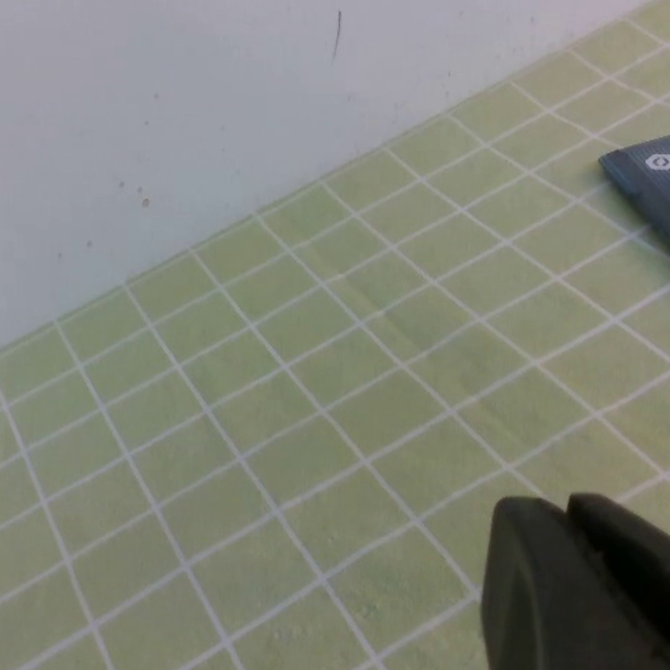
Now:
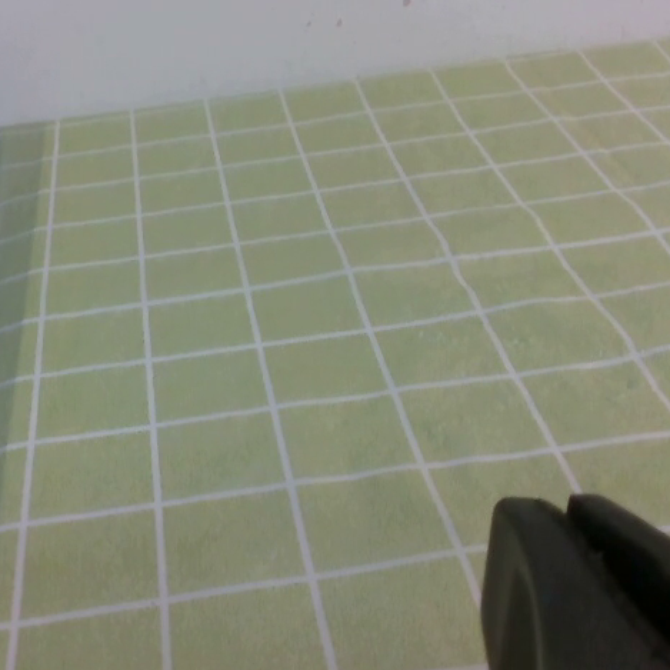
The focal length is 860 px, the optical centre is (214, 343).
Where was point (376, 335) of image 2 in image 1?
[235, 647]
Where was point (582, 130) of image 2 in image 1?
[351, 291]
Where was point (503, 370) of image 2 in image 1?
[364, 656]
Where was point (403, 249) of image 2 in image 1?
[230, 513]
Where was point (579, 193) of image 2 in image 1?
[370, 380]
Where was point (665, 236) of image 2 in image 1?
[461, 414]
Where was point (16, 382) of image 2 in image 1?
out of view
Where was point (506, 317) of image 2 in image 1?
[348, 579]
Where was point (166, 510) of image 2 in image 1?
out of view
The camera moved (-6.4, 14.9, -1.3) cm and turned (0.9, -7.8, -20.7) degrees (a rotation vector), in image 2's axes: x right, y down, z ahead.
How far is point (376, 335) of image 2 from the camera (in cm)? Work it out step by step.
Match in image 1: (235, 647)
Lens distortion: small
Corrected for the turn = (235, 647) rotated by (-0.9, 7.8, 20.7) degrees = (238, 672)
Disparity in y = 672 − 335 = 337 px
Pixels from centre = 672 − 343 = 329 px
Depth = (focal length × move down − pixels from centre × move ahead) ÷ disparity = (860 × 14.9 − 329 × (-1.3)) ÷ 337 = (12814 − (-427.7)) ÷ 337 = 13241.7 ÷ 337 = 39.3 cm
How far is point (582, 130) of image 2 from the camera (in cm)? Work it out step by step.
Match in image 1: (351, 291)
Lens distortion: small
Corrected for the turn = (351, 291) rotated by (-0.9, 7.8, 20.7) degrees = (479, 378)
Disparity in y = 378 − 130 = 248 px
Pixels from centre = 378 − 343 = 35 px
Depth = (focal length × move down − pixels from centre × move ahead) ÷ disparity = (860 × 14.9 − 35 × (-1.3)) ÷ 248 = (12814 − (-45.5)) ÷ 248 = 12859.5 ÷ 248 = 51.9 cm
